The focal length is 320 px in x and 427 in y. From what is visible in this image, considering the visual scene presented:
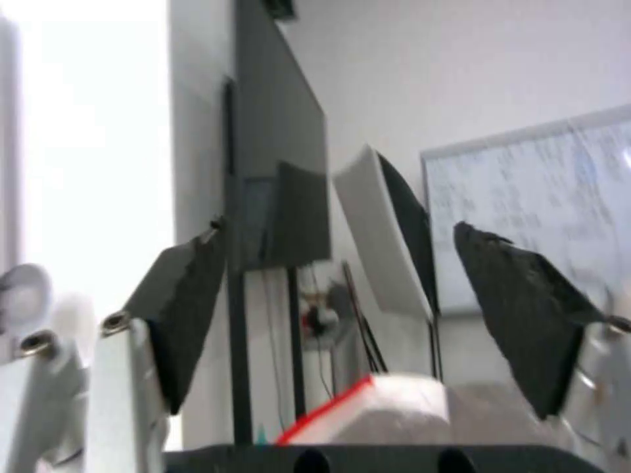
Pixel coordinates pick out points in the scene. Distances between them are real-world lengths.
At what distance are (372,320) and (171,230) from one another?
90.72 inches

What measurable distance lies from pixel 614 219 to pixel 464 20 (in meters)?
1.65

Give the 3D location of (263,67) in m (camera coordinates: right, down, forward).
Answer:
(-0.149, -0.365, 0.923)

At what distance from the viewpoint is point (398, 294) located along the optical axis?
1730 mm

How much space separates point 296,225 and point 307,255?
0.14 metres

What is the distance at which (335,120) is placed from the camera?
3.09 meters

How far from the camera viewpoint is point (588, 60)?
244.2 centimetres

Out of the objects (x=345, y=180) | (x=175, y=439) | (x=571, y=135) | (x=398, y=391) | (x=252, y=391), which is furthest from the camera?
(x=571, y=135)

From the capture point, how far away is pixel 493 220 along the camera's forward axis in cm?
246.3

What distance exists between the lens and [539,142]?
2430mm

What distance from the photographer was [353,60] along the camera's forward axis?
3073 mm

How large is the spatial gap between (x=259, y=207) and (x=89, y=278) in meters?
0.48

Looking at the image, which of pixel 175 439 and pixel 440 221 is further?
pixel 440 221

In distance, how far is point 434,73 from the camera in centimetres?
281.5

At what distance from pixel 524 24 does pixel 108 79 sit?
3.03 meters

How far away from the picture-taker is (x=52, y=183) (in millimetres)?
906

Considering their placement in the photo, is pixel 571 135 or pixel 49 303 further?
pixel 571 135

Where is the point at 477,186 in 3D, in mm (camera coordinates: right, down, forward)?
(1280, -289, 2520)

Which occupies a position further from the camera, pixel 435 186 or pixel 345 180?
pixel 435 186

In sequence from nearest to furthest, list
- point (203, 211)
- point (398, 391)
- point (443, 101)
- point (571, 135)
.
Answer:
point (398, 391) < point (203, 211) < point (571, 135) < point (443, 101)

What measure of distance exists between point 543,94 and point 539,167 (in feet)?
1.59

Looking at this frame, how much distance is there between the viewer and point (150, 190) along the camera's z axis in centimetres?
82.1

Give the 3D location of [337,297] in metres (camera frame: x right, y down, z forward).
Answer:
(0.169, 0.361, 2.478)
